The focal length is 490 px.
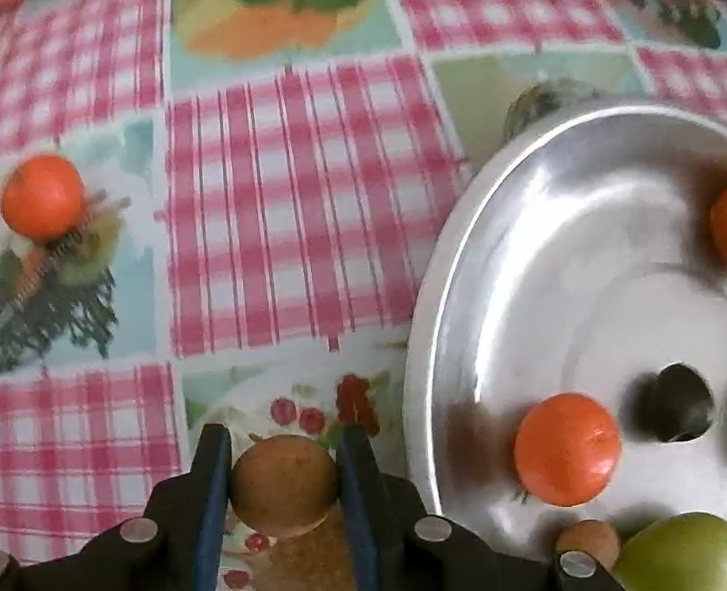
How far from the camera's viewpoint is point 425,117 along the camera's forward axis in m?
0.20

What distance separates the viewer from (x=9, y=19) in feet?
0.81

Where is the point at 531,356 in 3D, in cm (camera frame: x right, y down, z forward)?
(6.2, 2.1, 17.1)

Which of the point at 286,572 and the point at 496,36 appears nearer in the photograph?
the point at 286,572

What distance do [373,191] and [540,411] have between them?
104 mm

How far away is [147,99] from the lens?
0.687 ft

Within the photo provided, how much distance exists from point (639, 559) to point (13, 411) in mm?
257

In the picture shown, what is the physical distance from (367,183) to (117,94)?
139 millimetres

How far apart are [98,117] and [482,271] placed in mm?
197

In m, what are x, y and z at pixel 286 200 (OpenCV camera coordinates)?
(-0.030, -0.038, 0.191)

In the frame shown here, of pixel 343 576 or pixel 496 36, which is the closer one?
pixel 343 576

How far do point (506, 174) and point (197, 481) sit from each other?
0.431 ft

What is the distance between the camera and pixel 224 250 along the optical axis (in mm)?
186

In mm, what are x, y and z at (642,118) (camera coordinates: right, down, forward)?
(116, -71, 166)

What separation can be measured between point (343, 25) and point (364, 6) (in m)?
0.02

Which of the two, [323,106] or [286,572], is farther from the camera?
[323,106]

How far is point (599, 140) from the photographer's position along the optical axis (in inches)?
6.66

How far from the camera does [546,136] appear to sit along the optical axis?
0.16 meters

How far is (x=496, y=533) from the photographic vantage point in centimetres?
15.0

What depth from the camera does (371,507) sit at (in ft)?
0.28

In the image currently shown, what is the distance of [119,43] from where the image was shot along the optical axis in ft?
0.72
